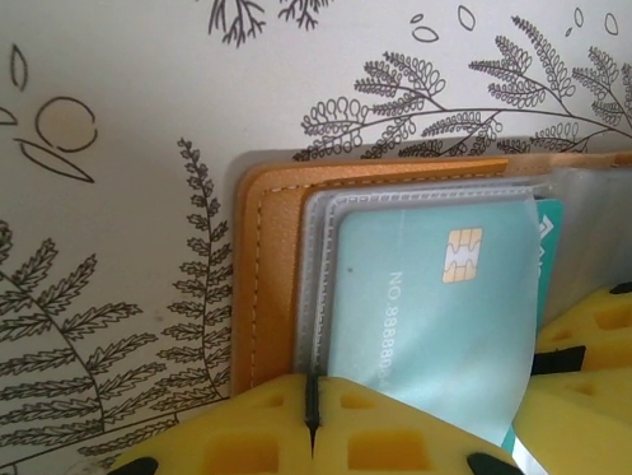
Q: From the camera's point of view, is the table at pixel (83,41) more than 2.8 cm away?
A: Yes
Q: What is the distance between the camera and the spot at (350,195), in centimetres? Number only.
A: 8.5
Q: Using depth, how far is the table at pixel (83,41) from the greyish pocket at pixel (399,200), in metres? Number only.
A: 0.057
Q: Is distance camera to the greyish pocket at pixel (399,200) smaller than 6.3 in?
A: Yes
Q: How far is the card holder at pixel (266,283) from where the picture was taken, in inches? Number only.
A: 3.4
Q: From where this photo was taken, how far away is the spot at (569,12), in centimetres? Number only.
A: 10.6
